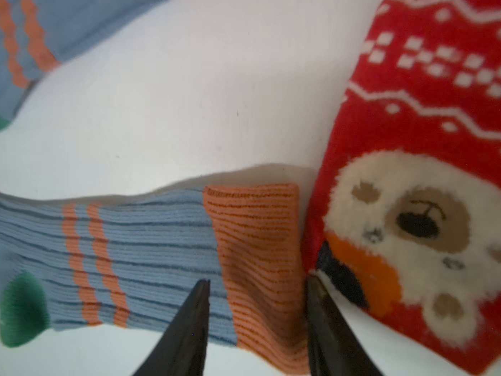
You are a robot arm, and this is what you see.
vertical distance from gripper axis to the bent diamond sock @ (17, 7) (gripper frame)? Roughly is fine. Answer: 10 cm up in the tool frame.
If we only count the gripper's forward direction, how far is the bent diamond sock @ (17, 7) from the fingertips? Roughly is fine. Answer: 7 cm from the fingertips.
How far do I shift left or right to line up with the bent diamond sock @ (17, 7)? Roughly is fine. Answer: Just about 11 cm left.
